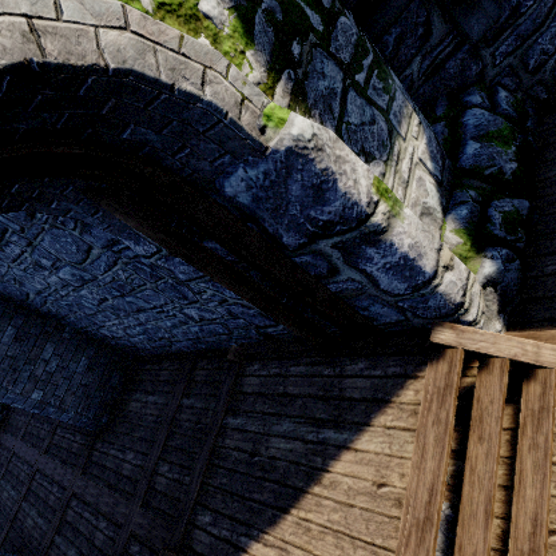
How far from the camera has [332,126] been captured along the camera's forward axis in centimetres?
307

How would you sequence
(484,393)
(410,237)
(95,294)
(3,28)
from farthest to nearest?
(95,294) → (484,393) → (410,237) → (3,28)

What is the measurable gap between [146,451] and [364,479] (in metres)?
5.04

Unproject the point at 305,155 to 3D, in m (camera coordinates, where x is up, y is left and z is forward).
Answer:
(0.67, -0.15, 2.53)

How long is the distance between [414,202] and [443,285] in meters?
0.79

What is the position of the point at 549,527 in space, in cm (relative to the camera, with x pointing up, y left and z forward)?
(-175, -190, 283)

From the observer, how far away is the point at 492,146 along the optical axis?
4.27 m

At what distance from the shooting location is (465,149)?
14.0 feet

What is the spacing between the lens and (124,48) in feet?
6.40

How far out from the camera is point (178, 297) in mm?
5531

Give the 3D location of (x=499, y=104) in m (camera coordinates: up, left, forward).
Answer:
(1.74, -2.26, 4.66)

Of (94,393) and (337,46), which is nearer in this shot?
(337,46)

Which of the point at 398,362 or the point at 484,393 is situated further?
the point at 398,362

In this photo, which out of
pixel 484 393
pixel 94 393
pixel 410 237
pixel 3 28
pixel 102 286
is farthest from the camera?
pixel 94 393

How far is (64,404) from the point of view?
8510 millimetres

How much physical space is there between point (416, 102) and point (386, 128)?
1.54 meters

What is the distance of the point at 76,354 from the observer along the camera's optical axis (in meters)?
8.86

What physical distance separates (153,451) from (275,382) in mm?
3461

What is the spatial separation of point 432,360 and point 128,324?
5.46 meters

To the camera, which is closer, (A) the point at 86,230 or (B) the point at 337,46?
(B) the point at 337,46

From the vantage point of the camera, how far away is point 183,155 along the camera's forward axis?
2.66 meters

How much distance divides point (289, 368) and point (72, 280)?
3486 millimetres

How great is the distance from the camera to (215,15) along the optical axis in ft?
8.25
